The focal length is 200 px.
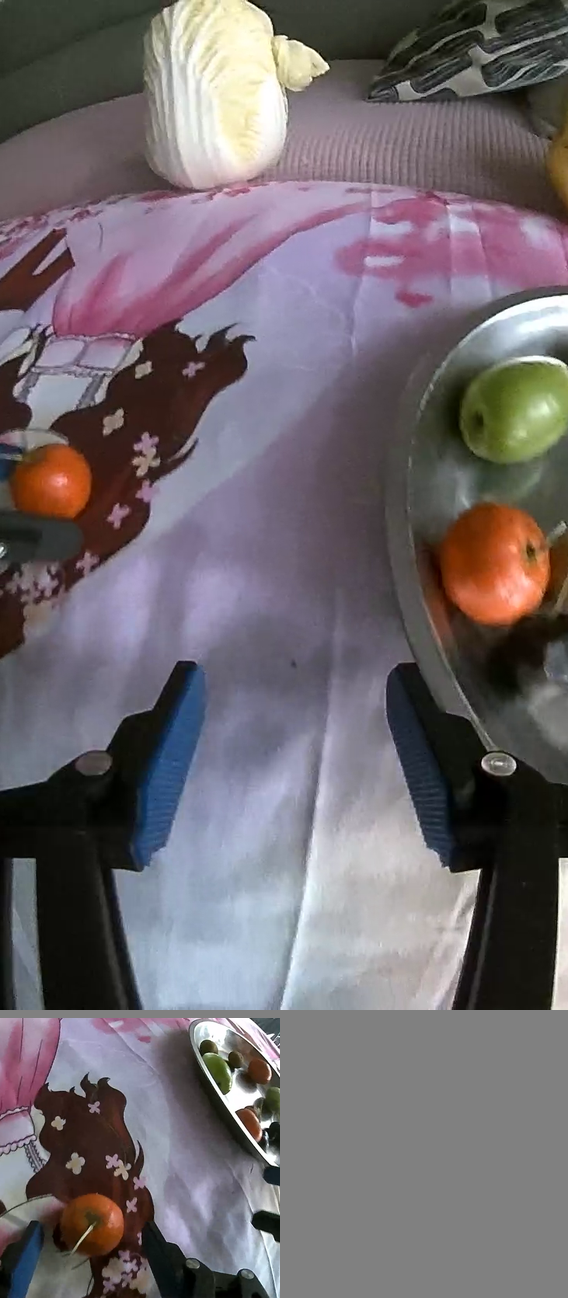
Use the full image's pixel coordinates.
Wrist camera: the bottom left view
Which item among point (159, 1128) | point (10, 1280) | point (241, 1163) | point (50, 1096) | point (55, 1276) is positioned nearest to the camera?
point (10, 1280)

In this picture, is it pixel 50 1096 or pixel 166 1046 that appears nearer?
pixel 50 1096

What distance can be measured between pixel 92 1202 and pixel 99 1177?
3.1 centimetres

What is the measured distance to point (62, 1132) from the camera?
0.433ft

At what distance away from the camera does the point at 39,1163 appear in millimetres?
120

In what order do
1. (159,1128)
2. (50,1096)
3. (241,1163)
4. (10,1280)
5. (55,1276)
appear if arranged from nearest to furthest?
(10,1280), (55,1276), (50,1096), (159,1128), (241,1163)

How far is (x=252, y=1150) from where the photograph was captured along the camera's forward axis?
0.188 metres

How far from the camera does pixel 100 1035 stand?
17.2 cm

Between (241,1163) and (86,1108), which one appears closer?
(86,1108)

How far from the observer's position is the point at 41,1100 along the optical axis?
5.20 inches

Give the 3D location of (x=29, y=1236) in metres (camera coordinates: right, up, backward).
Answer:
(-0.056, -0.041, -0.085)

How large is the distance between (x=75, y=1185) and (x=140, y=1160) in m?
0.051

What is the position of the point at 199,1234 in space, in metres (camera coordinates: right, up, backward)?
(0.051, -0.061, -0.152)

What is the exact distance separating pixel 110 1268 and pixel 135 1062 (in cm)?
17.5

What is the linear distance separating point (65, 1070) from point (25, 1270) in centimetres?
14.9

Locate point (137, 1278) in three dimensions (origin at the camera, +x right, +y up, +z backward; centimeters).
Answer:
(0.3, -8.5, -12.4)

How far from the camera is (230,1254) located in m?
0.158

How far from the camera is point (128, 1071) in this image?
16.8cm

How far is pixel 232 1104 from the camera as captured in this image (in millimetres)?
220

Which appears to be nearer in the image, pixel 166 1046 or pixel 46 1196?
pixel 46 1196

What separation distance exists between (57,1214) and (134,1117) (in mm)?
93

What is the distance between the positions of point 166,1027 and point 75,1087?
0.162m

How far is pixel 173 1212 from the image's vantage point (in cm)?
14.8
